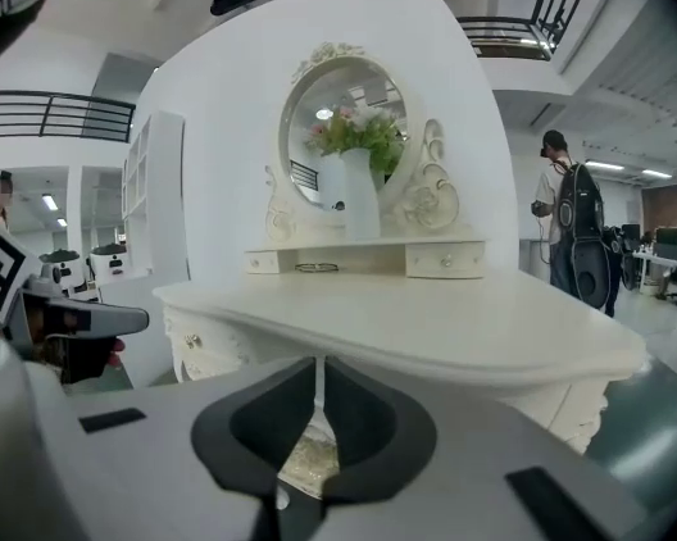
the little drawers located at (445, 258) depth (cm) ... 38.6
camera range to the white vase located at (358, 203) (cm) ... 47.8
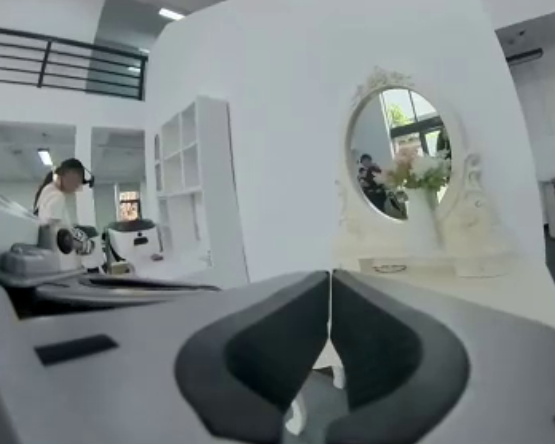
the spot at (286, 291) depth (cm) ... 10.3
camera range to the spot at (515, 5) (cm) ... 91.2
